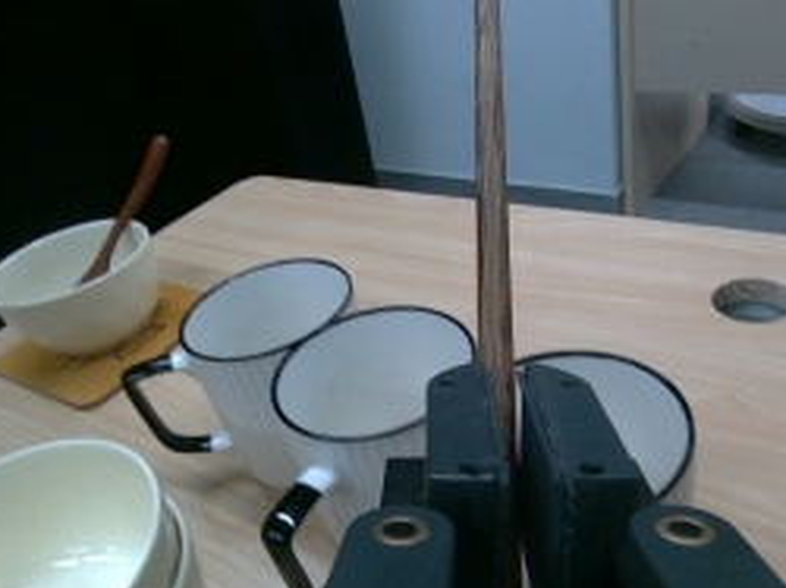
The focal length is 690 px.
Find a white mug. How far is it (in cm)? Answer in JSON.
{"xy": [287, 297], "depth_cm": 37.7}
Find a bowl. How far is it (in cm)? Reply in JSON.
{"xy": [77, 322], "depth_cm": 47.1}
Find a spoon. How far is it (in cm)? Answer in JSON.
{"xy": [155, 149], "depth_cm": 54.0}
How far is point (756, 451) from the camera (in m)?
0.335
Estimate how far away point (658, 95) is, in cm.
164.5
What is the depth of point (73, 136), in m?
1.378
